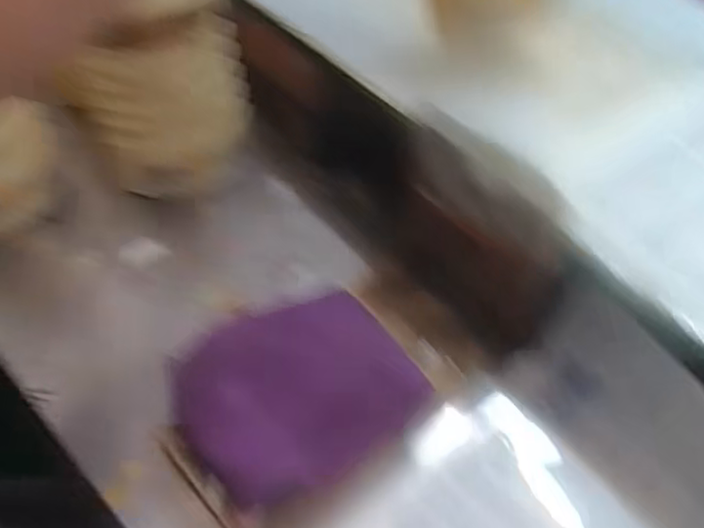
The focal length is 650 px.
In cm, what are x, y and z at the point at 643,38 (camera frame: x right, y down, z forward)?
(23.4, -18.1, 49.4)

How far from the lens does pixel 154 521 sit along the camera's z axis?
0.417m

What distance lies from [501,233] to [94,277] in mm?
315

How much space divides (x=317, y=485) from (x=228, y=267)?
206 mm

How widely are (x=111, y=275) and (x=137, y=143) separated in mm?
103

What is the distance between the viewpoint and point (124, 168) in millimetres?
547

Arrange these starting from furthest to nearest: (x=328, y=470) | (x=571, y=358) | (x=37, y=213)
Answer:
1. (x=37, y=213)
2. (x=571, y=358)
3. (x=328, y=470)

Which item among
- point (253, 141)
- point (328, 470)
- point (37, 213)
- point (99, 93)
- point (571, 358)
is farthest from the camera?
point (253, 141)

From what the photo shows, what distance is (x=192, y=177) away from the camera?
55.3 centimetres

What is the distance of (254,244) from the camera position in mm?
547

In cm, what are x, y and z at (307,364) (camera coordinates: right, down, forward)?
(-2.7, 6.2, 41.0)

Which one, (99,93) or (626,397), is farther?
(99,93)

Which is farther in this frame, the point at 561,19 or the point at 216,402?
the point at 561,19

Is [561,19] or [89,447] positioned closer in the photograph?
[89,447]

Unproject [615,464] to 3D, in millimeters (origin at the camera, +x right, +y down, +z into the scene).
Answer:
(182, 139, 434)

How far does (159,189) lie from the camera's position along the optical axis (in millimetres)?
557

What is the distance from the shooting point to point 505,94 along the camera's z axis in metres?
0.487

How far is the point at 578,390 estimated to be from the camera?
44.3cm

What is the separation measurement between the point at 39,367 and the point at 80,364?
0.026m

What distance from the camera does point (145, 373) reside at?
47.8 cm

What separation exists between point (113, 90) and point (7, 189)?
0.112 meters

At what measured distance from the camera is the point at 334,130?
23.73 inches

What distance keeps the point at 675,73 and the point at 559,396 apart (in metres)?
0.263
